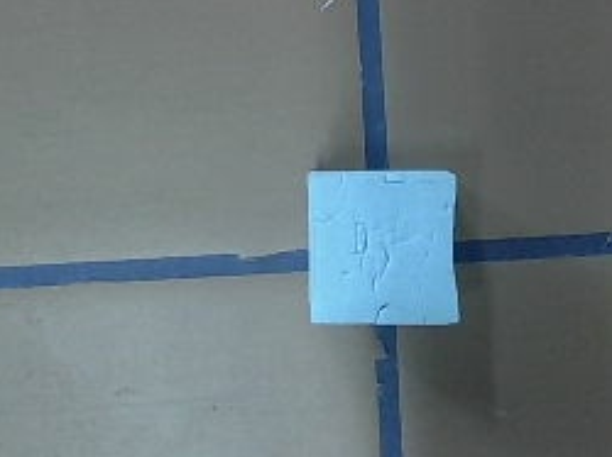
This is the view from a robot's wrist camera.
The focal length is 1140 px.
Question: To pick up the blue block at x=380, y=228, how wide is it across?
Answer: 0.056 m

